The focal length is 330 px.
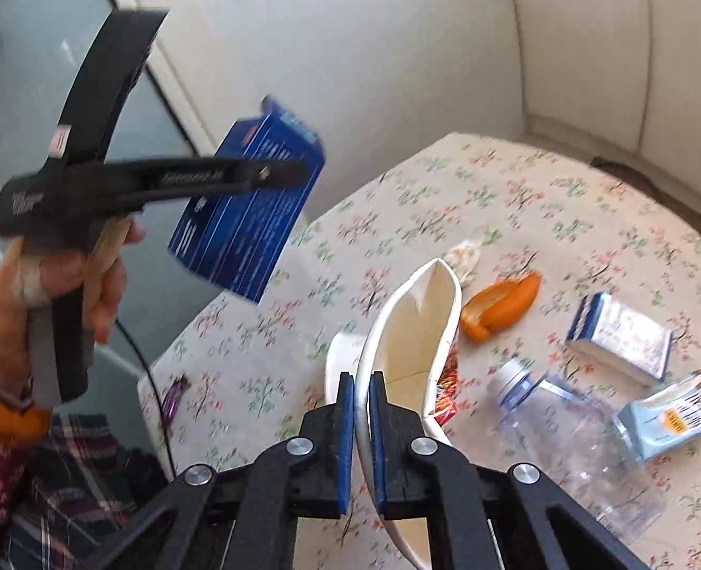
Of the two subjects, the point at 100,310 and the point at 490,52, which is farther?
the point at 490,52

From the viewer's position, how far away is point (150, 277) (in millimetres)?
430

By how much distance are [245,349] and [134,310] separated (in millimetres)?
236

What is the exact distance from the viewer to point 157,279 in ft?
1.440

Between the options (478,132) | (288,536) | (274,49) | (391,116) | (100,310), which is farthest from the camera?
(478,132)

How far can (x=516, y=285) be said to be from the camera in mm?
277

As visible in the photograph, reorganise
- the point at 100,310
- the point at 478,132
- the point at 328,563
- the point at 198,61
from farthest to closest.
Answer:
the point at 478,132 > the point at 198,61 > the point at 328,563 > the point at 100,310

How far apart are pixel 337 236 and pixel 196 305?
265 millimetres

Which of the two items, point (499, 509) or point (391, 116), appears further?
point (391, 116)

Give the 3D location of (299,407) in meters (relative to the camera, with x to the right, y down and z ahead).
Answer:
(-0.048, 0.111, 0.282)

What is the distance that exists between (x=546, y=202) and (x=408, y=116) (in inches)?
15.78

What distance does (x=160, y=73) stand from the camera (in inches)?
9.87

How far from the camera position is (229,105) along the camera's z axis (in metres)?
0.359

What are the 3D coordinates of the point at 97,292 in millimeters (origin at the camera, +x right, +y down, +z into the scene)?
(-134, 2, 134)

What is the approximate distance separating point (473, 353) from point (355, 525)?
0.176 m

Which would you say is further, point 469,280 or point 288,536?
point 469,280

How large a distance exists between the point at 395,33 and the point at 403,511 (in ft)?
2.268

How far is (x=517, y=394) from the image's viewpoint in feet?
0.651

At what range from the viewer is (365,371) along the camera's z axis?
114 mm

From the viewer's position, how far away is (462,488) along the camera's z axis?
5.8 cm

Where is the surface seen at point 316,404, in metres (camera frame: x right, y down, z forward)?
(-0.031, 0.107, 0.280)

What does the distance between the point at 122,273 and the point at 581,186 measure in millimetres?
475

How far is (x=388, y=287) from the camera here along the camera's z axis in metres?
0.338
